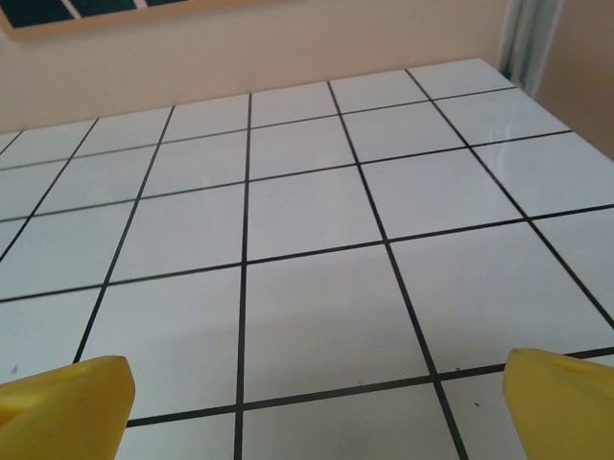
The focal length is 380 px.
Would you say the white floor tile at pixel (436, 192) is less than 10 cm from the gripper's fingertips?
No
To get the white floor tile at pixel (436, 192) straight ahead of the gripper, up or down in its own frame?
Down
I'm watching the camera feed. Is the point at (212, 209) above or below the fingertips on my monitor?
Above
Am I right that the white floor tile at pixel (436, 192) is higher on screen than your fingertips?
Yes
